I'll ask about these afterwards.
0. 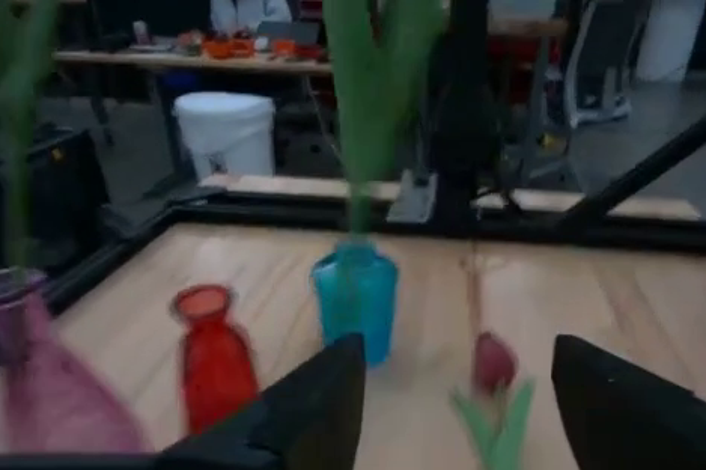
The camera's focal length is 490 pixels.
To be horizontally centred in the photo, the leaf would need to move left.
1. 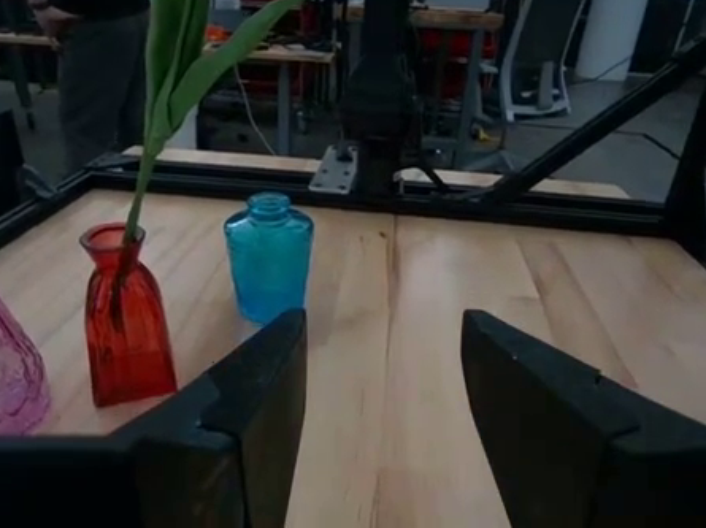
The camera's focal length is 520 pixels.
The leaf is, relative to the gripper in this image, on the left.
